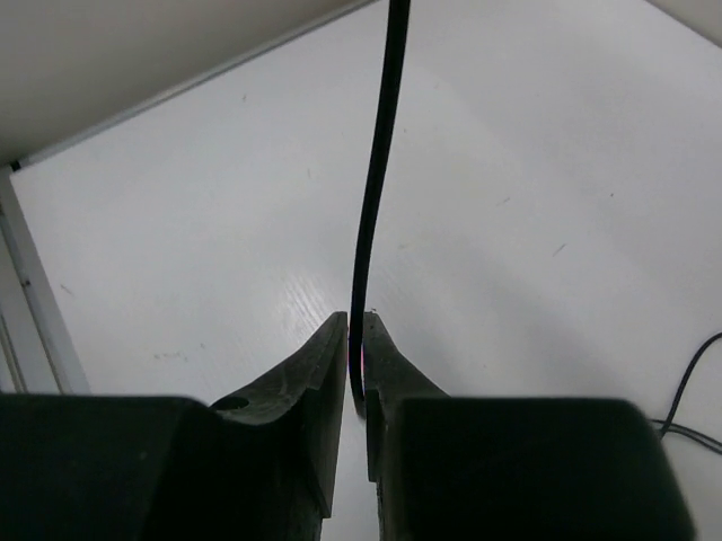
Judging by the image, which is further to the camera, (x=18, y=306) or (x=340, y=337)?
(x=18, y=306)

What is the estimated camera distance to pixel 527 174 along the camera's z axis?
41.3 centimetres

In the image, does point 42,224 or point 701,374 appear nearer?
point 701,374

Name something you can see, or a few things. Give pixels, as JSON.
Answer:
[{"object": "cable", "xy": [378, 169]}]

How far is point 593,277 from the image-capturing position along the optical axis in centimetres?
36.5

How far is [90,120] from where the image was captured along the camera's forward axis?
1.585 ft

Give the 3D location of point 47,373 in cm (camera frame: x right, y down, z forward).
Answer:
(-25.9, 8.5, 35.1)

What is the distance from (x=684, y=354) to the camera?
0.334 meters

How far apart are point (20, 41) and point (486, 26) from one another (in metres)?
0.473

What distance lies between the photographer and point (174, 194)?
419 millimetres

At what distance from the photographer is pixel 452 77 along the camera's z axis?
47.4 cm

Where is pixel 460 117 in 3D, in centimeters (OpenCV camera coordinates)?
(9.1, -15.2, 44.8)

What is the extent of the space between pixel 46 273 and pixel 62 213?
63 mm

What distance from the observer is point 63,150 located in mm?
453

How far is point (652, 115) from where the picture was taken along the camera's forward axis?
44.0 cm

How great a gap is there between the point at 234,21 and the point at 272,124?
5.99 inches

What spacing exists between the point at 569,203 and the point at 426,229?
0.132 m

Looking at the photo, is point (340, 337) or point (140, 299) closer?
point (340, 337)
